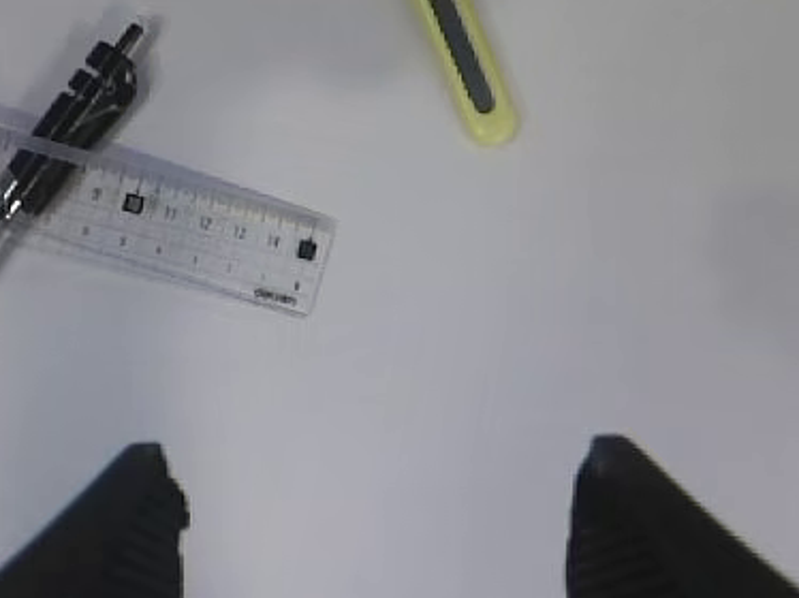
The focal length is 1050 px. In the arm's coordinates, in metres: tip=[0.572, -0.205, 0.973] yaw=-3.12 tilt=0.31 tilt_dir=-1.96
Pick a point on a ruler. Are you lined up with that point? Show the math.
Ruler: pixel (186, 227)
Going straight down, the gripper lands at: (277, 252)
Offset right in the picture ≈ -0.025 m
Offset up in the picture ≈ 0.008 m
Picture right, in the arm's axes = (cos(yaw), sin(yaw)) = (cos(-3.12), sin(-3.12)) = (-1.000, -0.022)
Picture up, in the arm's axes = (-sin(yaw), cos(yaw)) = (0.022, -1.000)
Move = offset right × picture right + offset up × picture up = -0.025 × (-1.000, -0.022) + 0.008 × (0.022, -1.000) = (0.025, -0.007) m
New position = tip + move = (0.572, -0.205) + (0.025, -0.007) = (0.597, -0.212) m
Distance to move = √(0.025² + (-0.007)²) = 0.026 m
Lined up (within 0.02 m)? 0.026 ≥ 0.02, so no
